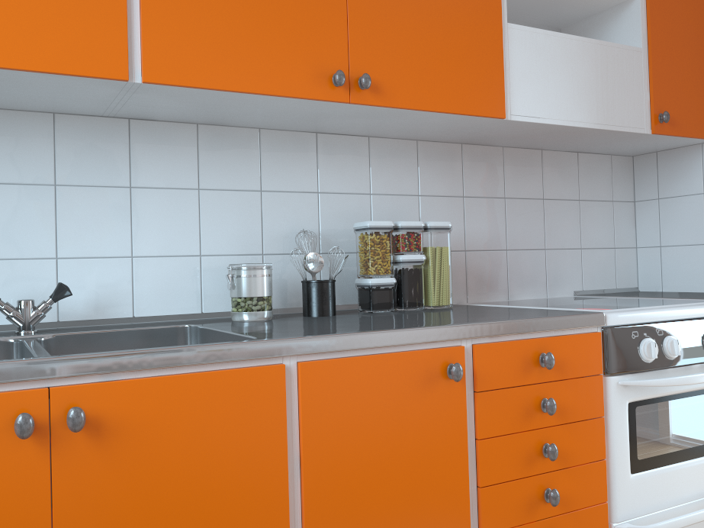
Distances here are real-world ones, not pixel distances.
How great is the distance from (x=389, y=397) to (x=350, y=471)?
0.54ft

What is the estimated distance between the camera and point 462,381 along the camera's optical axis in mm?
1478

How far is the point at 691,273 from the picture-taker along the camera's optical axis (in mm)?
2558

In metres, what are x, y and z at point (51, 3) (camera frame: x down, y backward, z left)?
(-0.54, -1.37, 0.62)

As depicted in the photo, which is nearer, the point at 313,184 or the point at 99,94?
the point at 99,94

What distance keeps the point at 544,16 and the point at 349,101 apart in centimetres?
112

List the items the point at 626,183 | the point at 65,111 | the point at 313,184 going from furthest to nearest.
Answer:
the point at 626,183
the point at 313,184
the point at 65,111

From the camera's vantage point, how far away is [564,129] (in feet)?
7.08

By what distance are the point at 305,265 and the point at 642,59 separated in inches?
54.4

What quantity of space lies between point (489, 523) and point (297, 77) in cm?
112

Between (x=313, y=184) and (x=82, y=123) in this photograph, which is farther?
(x=313, y=184)

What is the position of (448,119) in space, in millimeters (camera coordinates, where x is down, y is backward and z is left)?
(-417, -1951, -279)

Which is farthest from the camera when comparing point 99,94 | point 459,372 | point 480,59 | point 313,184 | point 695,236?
point 695,236

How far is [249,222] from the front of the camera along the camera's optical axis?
6.41 feet

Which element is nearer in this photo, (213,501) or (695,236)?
(213,501)

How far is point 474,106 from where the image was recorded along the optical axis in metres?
1.91

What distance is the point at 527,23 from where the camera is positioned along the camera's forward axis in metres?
2.51

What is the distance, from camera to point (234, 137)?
76.3 inches

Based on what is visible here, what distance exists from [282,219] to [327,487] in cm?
91

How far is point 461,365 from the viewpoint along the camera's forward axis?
1.48m

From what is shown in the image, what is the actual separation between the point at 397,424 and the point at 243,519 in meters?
0.36

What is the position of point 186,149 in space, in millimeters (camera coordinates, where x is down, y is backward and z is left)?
(-320, -1868, 461)

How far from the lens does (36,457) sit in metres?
1.06
